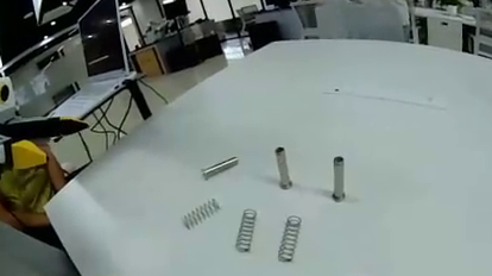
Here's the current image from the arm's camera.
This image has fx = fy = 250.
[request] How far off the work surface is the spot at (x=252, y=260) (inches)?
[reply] Its height is 0.0 inches.
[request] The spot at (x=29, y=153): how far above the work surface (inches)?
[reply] Its height is 7.3 inches.
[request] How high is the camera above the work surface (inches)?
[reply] It's 9.0 inches up.
